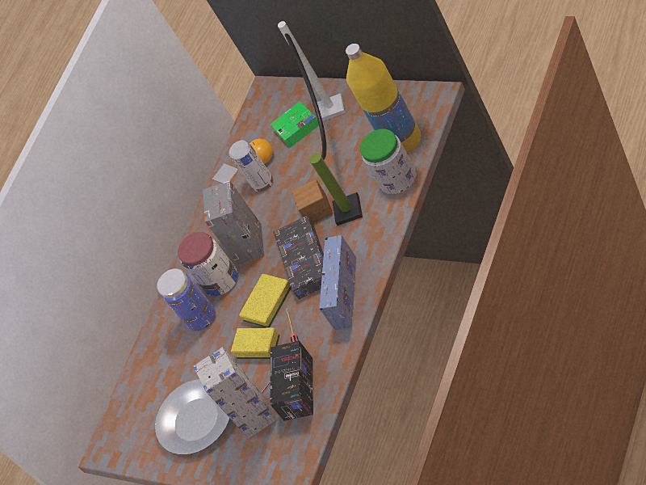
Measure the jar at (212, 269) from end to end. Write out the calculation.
Real span ~ 15.1 cm
Edge pixels: (186, 236), (228, 290)
Span in the image = sqrt((228 - 186)**2 + (290 - 236)**2) = 68 px
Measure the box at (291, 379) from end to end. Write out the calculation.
Real span ~ 15.3 cm
Edge pixels: (291, 343), (291, 419)
Span in the image = 419 - 343 = 76 px
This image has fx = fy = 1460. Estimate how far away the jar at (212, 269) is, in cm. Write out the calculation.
Distance = focal length * real span / span in the image = 1460 * 15.1 / 68 = 324.2 cm
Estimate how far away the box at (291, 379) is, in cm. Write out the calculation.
Distance = focal length * real span / span in the image = 1460 * 15.3 / 76 = 293.9 cm
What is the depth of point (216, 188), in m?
3.17
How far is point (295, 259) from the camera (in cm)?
314.2
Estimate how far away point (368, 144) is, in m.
3.12
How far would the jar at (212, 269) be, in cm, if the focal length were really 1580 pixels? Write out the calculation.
Distance = focal length * real span / span in the image = 1580 * 15.1 / 68 = 350.9 cm
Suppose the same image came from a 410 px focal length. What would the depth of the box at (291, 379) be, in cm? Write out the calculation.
Distance = focal length * real span / span in the image = 410 * 15.3 / 76 = 82.5 cm
